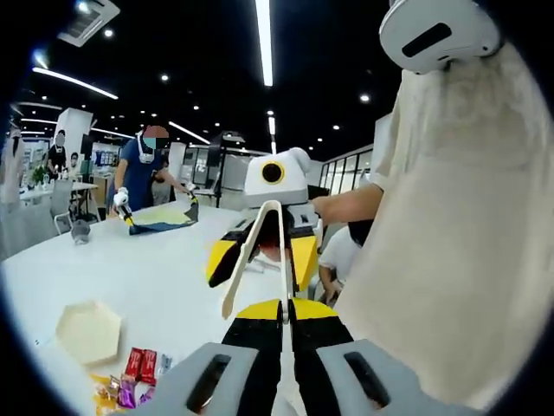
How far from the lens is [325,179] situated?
633.3 cm

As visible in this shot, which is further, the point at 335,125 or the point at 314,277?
the point at 335,125

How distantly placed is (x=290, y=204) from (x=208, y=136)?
6456 millimetres

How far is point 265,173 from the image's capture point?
213mm

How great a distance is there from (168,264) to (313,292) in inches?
32.02

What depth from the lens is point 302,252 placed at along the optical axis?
0.440 feet

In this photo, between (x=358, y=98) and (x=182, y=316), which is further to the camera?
(x=358, y=98)

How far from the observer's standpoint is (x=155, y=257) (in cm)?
61.4

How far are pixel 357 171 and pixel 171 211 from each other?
4.525 meters

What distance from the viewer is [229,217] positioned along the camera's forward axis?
5.032ft

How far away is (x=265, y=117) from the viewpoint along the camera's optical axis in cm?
429.5

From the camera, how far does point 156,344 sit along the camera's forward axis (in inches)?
9.91

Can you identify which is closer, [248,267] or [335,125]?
[248,267]

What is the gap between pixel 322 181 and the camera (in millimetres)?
6313

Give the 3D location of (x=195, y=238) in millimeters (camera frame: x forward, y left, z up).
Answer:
(921, 478, -146)

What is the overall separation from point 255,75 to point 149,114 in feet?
12.228

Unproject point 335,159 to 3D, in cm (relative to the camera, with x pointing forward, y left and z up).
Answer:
(588.9, -182.2, 178.3)
